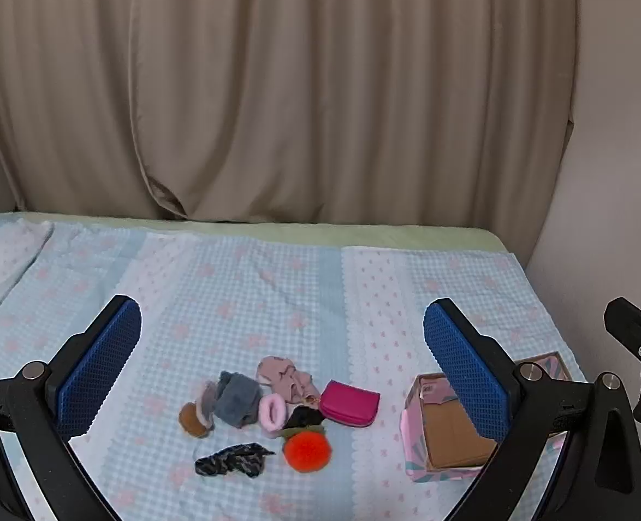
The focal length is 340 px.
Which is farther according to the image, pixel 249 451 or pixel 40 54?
pixel 40 54

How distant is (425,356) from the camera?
0.666 metres

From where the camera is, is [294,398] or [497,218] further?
[497,218]

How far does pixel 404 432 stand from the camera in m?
0.529

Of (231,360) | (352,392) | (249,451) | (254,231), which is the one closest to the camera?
(249,451)

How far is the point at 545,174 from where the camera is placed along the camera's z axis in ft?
2.823

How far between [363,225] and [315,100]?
41.9 cm

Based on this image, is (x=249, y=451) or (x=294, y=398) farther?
(x=294, y=398)

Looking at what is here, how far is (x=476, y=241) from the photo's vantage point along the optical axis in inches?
40.04

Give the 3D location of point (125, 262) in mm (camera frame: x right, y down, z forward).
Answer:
(-547, 23, 839)

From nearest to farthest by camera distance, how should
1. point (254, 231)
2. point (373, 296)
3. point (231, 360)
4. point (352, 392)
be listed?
point (352, 392) → point (231, 360) → point (373, 296) → point (254, 231)

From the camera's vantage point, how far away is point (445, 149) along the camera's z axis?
92.2 centimetres

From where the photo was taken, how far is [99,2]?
0.574m

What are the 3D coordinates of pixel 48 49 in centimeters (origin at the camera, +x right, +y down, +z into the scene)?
(-84.7, -63.3, 63.5)

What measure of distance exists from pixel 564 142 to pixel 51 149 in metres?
1.702

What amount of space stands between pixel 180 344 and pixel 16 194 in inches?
40.74

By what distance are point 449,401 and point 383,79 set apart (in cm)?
78.4

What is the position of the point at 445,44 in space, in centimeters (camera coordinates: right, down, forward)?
(35.9, -56.2, 73.0)

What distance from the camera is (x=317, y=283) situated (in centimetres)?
83.5

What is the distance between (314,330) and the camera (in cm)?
71.9

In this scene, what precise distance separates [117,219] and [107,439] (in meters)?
0.781

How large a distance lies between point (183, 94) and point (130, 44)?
0.209 meters

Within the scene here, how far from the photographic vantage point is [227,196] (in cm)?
95.6
